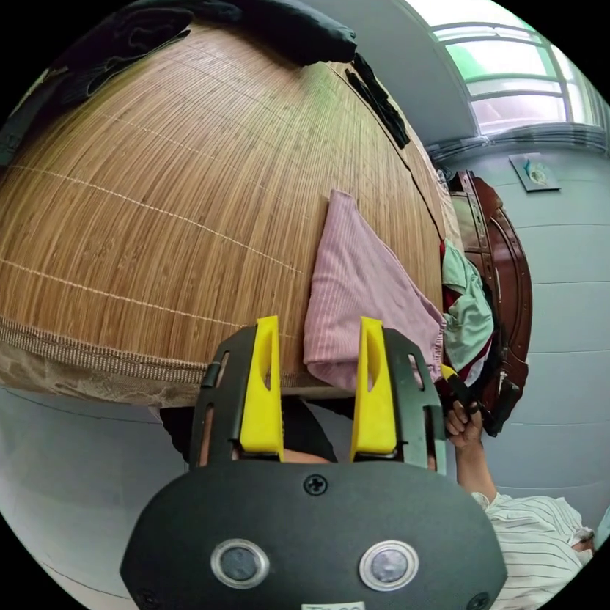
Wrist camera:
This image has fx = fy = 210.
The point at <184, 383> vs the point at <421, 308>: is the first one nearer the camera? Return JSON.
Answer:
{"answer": true}
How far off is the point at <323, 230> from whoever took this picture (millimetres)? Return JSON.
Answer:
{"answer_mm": 272}
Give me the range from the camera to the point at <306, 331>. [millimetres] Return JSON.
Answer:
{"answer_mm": 208}
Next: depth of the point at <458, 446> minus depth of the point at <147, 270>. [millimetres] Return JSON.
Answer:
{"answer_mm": 199}
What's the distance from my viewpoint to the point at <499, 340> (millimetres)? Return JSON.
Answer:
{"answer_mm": 955}
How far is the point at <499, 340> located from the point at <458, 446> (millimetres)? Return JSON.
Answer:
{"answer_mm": 1097}
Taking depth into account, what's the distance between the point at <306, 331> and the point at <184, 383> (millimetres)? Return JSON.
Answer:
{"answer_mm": 123}
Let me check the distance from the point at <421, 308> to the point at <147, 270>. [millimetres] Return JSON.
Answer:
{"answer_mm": 559}
